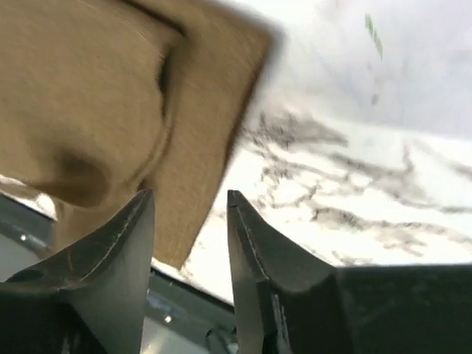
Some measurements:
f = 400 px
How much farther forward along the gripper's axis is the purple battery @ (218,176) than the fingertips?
This photo doesn't show any purple battery.
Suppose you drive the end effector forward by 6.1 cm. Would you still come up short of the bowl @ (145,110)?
I can't answer that: there isn't a bowl in the photo.
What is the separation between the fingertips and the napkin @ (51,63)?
approx 13.6 cm
